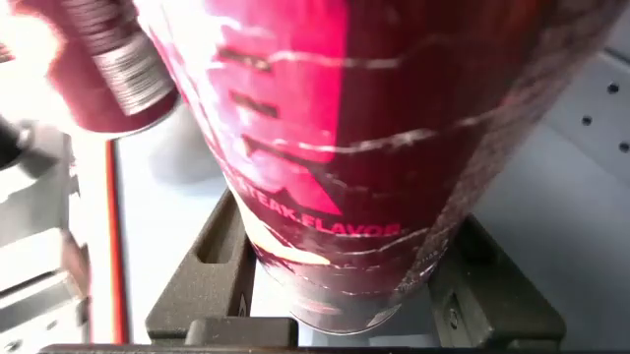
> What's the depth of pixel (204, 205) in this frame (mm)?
209mm
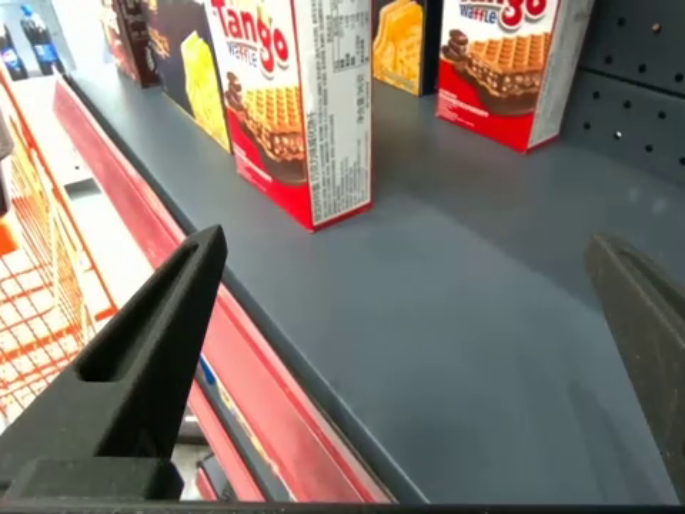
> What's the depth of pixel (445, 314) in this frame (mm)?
225mm
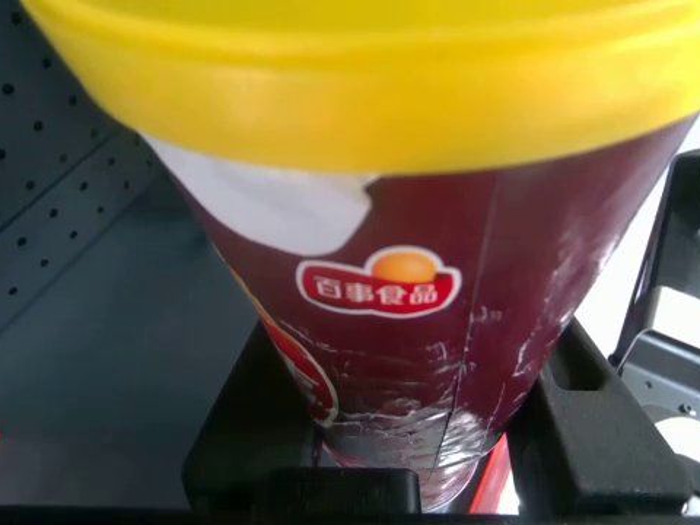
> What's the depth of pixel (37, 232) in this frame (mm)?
279mm
